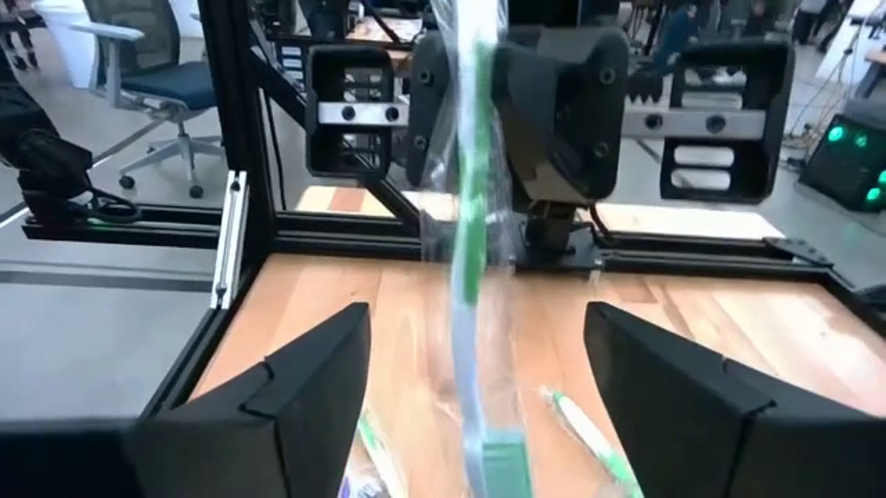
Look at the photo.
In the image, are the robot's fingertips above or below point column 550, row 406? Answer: The robot's fingertips appear above point column 550, row 406 in the image.
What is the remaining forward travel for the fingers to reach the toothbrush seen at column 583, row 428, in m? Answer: 0.198 meters in the pointing direction.
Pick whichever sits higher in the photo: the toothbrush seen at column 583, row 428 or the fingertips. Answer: In the photo, the fingertips appear higher than the toothbrush seen at column 583, row 428.
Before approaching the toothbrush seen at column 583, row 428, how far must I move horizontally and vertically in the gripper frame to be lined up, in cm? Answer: Shift 10.7 centimeters to the right and 21.6 centimeters down.
